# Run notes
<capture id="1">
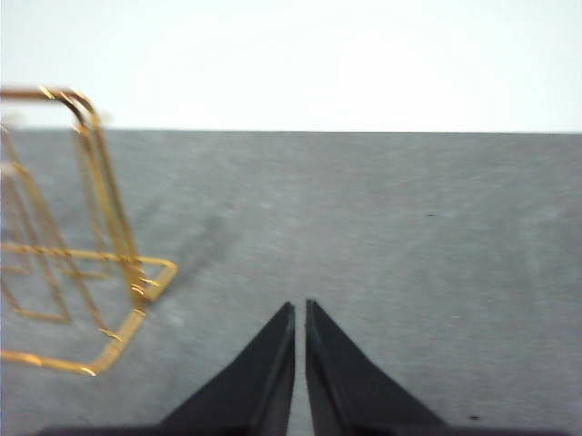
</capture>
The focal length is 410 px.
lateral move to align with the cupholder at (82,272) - 20 cm left
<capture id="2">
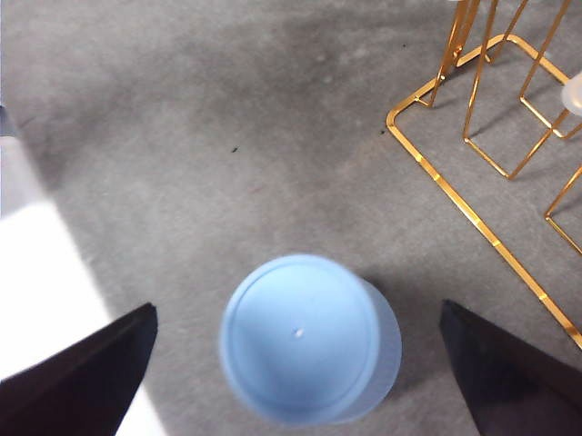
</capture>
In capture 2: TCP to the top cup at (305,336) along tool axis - 4 cm
